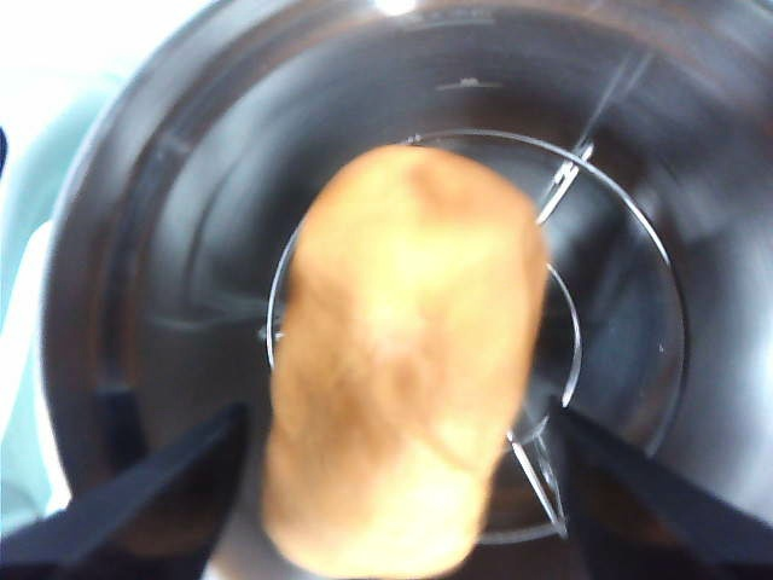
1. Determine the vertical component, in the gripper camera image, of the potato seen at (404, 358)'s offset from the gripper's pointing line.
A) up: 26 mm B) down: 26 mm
A)
